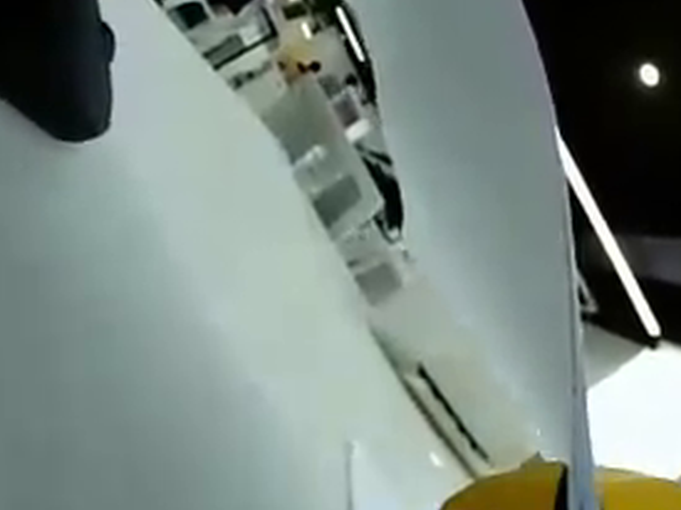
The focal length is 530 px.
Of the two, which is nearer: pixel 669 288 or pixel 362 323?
pixel 362 323

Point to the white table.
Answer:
(26, 372)

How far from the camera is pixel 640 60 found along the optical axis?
2645 mm

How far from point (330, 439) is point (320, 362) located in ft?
0.341

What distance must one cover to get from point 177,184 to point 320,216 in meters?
0.872

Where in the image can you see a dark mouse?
(21,3)

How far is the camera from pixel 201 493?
0.153 m

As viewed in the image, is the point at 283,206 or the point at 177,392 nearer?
the point at 177,392

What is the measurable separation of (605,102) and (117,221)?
3.735 metres

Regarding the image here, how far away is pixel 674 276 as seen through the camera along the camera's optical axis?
11.509 feet

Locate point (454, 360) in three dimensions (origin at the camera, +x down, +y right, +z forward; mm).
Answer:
(179, 187, 864)

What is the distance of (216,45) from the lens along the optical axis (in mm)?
3533

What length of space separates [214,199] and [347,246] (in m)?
0.809

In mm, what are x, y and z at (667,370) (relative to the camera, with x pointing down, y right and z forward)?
(1083, 2783, 3864)

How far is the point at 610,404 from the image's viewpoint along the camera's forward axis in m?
3.926

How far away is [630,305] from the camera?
14.777 feet

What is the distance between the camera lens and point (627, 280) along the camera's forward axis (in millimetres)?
3963

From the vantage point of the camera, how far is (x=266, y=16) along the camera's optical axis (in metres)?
3.397

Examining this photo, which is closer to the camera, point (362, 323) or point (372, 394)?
point (372, 394)

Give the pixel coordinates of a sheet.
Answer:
[471, 97]
